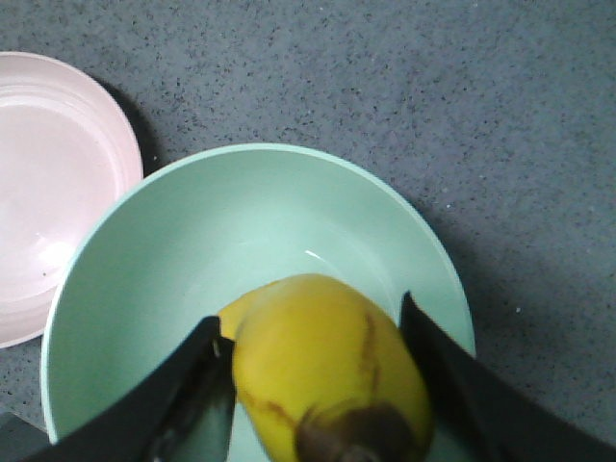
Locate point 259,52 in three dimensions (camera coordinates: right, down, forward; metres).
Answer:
(-0.034, -0.124, 0.353)

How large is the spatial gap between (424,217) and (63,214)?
0.816 feet

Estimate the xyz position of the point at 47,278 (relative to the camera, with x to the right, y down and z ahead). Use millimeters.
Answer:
(-172, 39, 320)

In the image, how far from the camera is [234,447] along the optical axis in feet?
0.25

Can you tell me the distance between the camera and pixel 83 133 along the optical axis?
1.096ft

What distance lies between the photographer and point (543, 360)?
12.26 inches

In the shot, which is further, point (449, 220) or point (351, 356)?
point (449, 220)

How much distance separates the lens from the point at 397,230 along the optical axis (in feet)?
0.82

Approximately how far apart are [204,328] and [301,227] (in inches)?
7.41

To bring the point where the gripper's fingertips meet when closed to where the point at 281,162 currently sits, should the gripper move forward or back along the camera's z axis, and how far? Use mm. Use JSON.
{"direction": "forward", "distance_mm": 131}

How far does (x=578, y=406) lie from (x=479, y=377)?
28.6 cm

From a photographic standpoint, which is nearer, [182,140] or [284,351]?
[284,351]

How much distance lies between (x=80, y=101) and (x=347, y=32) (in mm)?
198

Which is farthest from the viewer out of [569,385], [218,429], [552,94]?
[552,94]

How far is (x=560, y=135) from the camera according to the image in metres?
0.34

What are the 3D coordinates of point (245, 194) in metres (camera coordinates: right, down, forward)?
(-0.034, -0.015, 0.276)

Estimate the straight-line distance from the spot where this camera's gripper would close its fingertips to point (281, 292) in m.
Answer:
0.02

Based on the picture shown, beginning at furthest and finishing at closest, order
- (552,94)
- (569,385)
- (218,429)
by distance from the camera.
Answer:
(552,94) → (569,385) → (218,429)

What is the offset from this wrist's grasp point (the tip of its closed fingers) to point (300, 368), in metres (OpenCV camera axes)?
(-0.004, -0.006, -0.034)

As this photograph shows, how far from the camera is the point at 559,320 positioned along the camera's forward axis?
1.037 feet

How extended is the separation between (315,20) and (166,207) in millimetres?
194

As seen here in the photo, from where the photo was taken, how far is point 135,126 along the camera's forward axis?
34.1cm

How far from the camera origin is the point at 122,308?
265 mm

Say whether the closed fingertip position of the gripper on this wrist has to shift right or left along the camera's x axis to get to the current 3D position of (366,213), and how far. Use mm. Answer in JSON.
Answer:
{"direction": "right", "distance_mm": 31}

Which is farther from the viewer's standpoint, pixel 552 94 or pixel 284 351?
pixel 552 94

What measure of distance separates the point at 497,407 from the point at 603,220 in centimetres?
31.2

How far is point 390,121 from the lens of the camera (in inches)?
13.48
